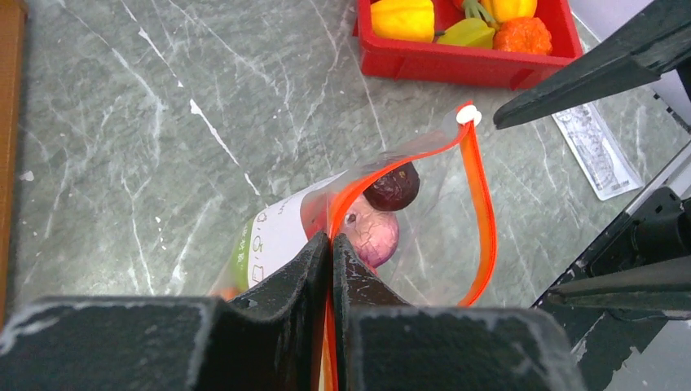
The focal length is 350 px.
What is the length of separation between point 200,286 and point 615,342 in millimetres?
476

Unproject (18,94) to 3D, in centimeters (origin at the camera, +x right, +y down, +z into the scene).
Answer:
(-33.8, -10.6, 36.1)

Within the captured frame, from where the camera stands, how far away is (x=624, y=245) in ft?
1.467

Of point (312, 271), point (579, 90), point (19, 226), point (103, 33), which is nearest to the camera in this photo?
point (312, 271)

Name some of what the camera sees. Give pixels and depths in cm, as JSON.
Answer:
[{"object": "red tray", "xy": [456, 67], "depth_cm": 44.4}]

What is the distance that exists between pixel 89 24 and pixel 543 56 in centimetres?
55.1

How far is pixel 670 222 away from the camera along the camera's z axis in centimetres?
41.1

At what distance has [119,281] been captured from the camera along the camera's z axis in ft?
1.115

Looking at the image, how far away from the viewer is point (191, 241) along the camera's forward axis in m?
0.363

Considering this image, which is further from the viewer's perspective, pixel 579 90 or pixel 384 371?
pixel 579 90

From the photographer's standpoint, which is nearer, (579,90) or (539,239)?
(579,90)

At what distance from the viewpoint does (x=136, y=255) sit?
1.147ft

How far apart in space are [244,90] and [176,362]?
43.5 cm

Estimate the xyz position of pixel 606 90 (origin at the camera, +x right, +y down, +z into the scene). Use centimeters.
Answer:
(9.8, -4.0, 12.9)

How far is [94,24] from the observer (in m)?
0.418

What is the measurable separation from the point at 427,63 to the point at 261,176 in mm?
244

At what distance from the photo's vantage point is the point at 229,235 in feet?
1.221

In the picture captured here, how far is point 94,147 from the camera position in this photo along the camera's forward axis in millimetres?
374
